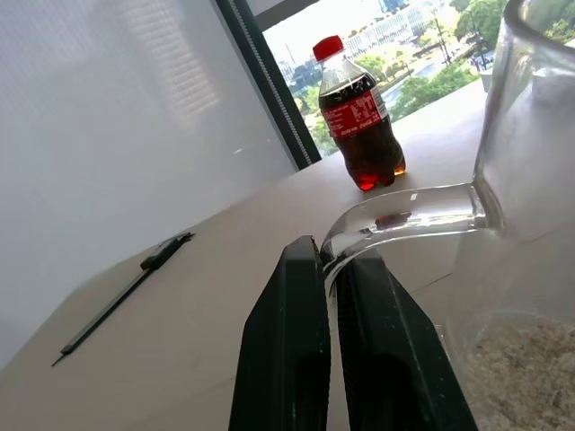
[request] Tell me: the surface at column 263, row 317 or the surface at column 525, row 361, which is nearer the camera?
[reply] surface at column 263, row 317
[request] If you measured from the camera, how much farther would the surface at column 370, row 146 be than the surface at column 484, row 358? (in metres) Round it. Number only.
[reply] 0.21
[request] How far is the surface at column 228, row 122 from me, looking through this camera? (in metres) Round it. Number only.
[reply] 0.79
[request] what is distance of the surface at column 209, row 58 to the camera
(in metres) Round it. Number only.
[reply] 0.77
[request] distance from camera to the surface at column 216, row 61? (in metres) Round it. Number only.
[reply] 0.77
[request] How distant is the surface at column 228, row 122 from the surface at column 525, row 361? (in metres) Round it. Number only.
[reply] 0.75
